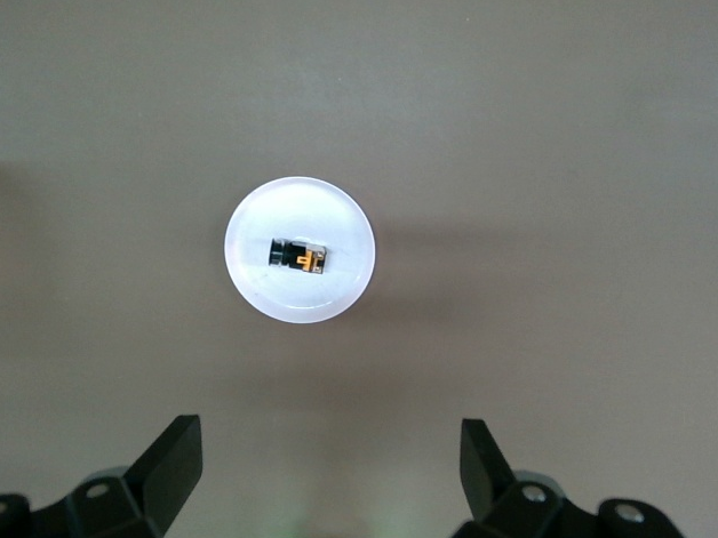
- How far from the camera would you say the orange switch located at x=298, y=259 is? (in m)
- 0.530 m
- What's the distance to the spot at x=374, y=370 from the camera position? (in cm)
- 60.6 cm
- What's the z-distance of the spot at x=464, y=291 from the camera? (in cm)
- 57.9 cm
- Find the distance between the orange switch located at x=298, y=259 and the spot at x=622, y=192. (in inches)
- 16.2 in
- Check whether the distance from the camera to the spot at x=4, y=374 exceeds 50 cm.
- yes
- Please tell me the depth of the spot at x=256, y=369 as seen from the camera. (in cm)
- 60.7 cm
